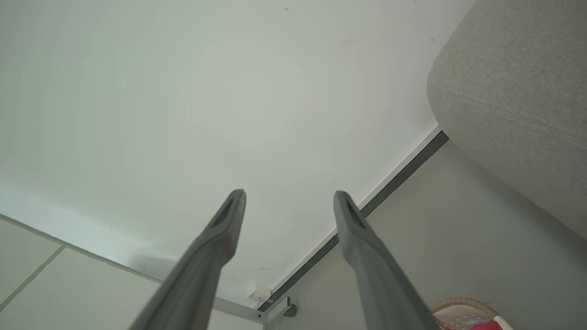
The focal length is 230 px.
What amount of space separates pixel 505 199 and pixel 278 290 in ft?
3.102

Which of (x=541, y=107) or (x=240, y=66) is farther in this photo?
(x=240, y=66)

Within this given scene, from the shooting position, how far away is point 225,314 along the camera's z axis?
91.2 cm

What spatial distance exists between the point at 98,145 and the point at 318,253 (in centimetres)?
87.8

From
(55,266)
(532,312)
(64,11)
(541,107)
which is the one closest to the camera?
(541,107)

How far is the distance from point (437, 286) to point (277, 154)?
55.1cm

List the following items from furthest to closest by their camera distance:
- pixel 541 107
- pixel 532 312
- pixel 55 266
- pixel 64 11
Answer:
1. pixel 55 266
2. pixel 64 11
3. pixel 532 312
4. pixel 541 107

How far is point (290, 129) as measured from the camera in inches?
26.57

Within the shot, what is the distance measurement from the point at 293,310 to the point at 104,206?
2.815 feet

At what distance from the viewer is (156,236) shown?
0.923 m

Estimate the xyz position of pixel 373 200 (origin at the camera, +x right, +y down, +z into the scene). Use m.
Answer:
(0.288, 0.064, 0.803)

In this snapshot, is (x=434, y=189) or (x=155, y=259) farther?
(x=155, y=259)

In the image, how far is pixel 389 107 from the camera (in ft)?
2.094

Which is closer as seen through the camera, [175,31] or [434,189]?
[175,31]

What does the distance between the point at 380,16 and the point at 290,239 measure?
0.778m

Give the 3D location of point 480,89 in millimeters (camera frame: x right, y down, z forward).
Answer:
(229, -114, 265)

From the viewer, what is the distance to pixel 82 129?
2.194 feet

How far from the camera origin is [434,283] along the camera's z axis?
0.527 metres

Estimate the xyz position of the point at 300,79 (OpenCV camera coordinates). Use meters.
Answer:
(0.020, -0.275, 0.601)

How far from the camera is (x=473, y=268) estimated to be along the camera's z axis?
0.468 metres

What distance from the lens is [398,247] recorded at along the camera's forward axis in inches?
26.14

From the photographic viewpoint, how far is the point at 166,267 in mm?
1026

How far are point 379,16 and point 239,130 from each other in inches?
18.23
